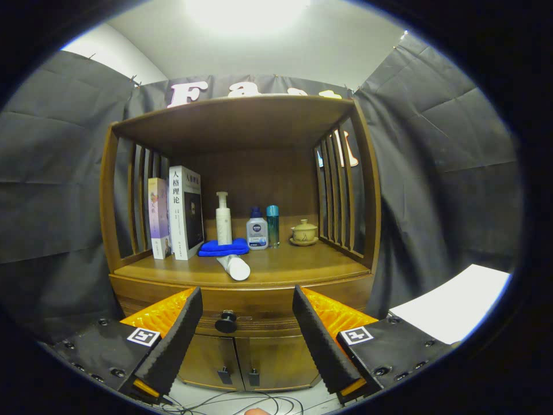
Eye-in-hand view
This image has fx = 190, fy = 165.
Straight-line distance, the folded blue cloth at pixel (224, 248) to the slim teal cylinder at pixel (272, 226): 0.158 meters.
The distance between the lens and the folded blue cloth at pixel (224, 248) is 0.472 meters.
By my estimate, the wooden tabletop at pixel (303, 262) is 0.397 meters from the camera.
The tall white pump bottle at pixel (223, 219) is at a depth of 0.529 meters.
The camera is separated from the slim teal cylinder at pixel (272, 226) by 0.550 meters.
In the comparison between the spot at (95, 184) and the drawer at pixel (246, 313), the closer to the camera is the drawer at pixel (246, 313).
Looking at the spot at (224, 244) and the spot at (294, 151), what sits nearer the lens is the spot at (224, 244).
